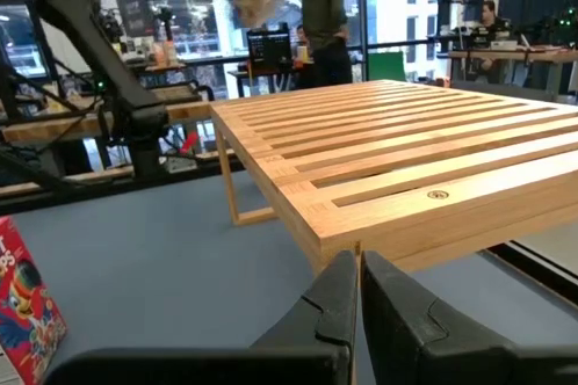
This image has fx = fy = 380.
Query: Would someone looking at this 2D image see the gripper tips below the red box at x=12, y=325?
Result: Nope.
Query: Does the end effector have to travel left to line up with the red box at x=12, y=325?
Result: yep
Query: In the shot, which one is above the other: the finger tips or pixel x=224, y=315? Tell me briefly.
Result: The finger tips appear above pixel x=224, y=315 in the shot.
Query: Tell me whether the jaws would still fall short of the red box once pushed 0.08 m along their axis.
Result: yep
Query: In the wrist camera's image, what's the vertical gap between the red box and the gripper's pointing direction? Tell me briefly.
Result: It's 0.128 m down.
